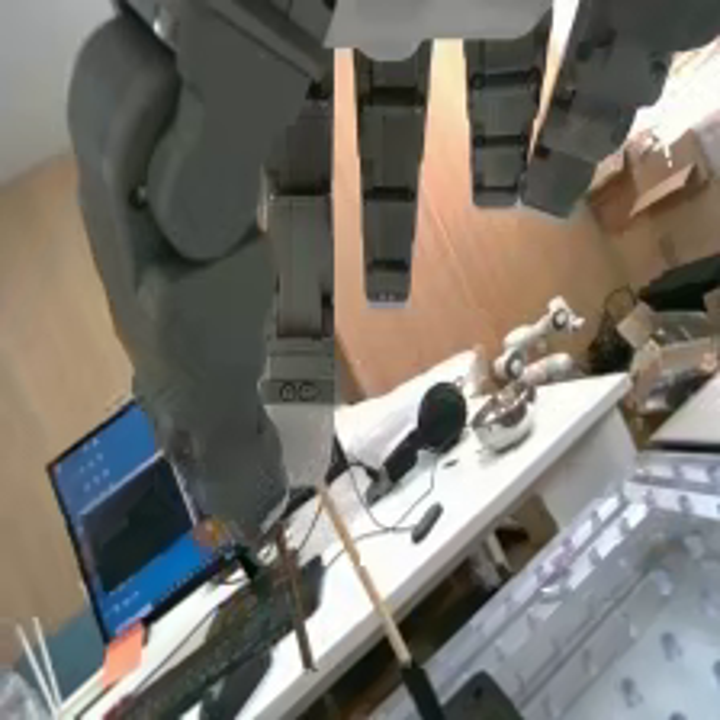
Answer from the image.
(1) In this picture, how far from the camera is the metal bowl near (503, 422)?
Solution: The camera is 691 mm from the metal bowl near (503, 422).
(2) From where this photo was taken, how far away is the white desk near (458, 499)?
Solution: Depth: 666 mm.
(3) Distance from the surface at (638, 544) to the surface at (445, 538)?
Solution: They're about 358 mm apart.
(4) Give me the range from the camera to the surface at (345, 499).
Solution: Close to 1090 mm.
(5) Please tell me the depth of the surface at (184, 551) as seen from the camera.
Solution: Close to 880 mm.
